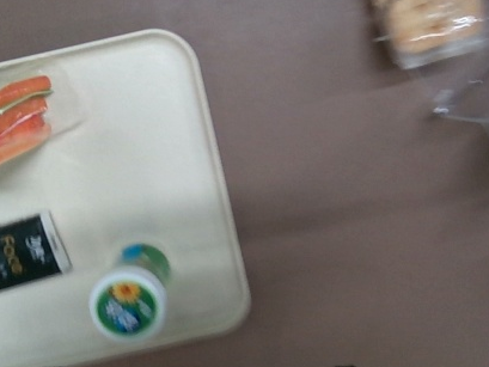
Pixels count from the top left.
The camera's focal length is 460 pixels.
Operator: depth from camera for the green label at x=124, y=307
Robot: about 33.4 centimeters
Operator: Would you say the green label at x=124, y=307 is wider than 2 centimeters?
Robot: yep
